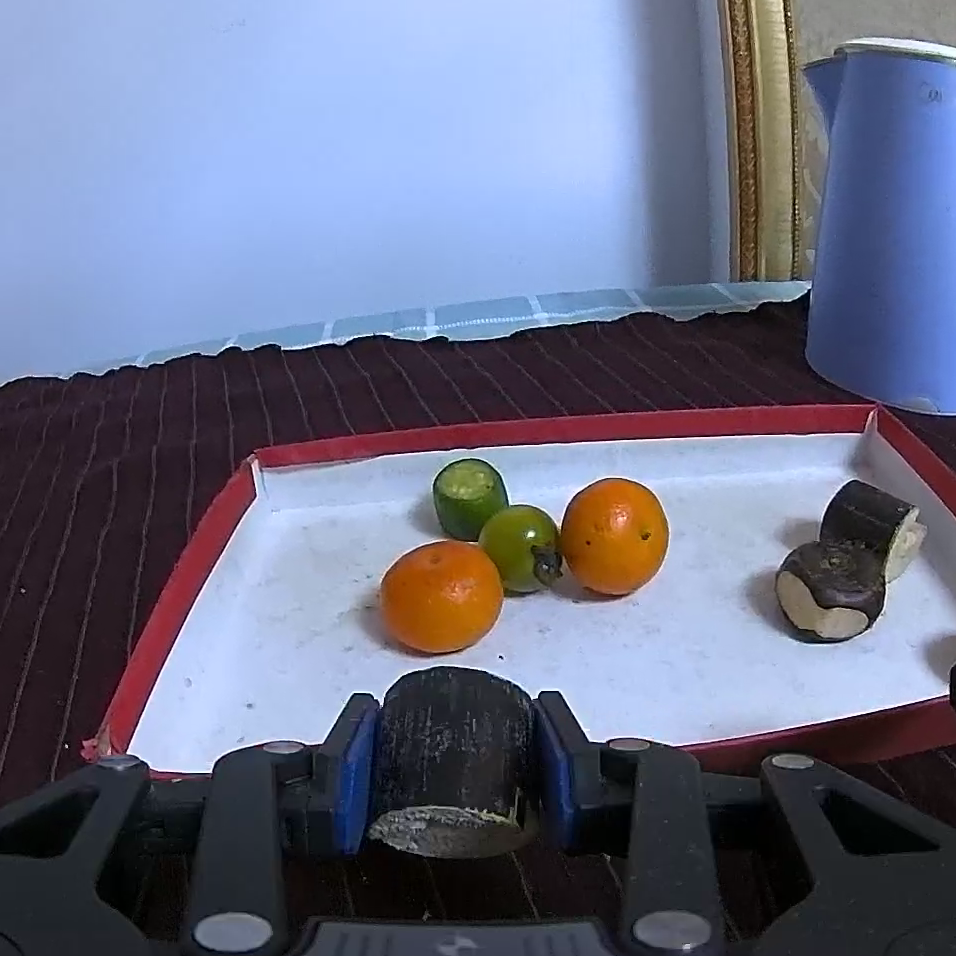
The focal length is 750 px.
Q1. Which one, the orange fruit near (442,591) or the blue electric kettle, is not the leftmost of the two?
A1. the blue electric kettle

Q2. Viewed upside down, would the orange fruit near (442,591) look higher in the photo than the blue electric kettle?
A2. yes

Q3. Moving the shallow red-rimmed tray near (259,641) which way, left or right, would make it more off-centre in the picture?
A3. left

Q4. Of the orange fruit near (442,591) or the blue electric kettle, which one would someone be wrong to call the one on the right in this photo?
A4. the orange fruit

